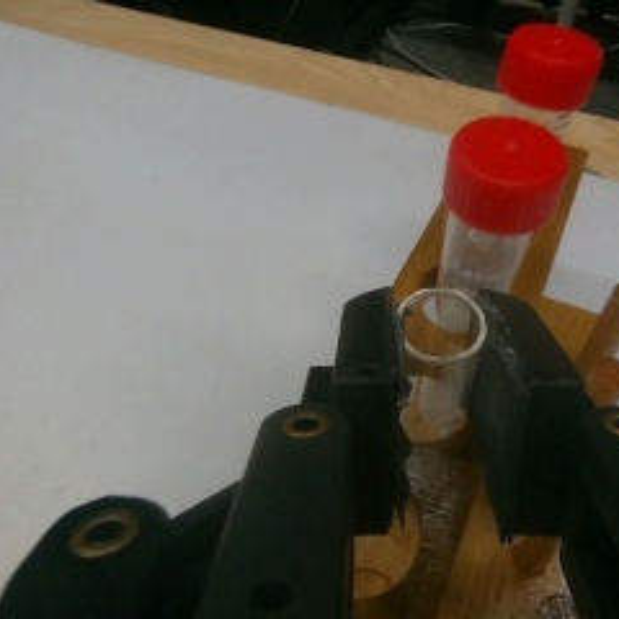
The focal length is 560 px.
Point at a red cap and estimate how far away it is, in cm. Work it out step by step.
Location: (506, 156)
Edges: (446, 161), (561, 190)
Size in pixels = sqrt((561 - 446)**2 + (190 - 161)**2) = 119 px
Physical size ~ 2.0 cm
Distance = focal length * physical size / size in pixels = 560 * 2.0 / 119 = 9.4 cm
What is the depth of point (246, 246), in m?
0.27
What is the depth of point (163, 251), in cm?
26.7
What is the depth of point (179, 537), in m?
0.06
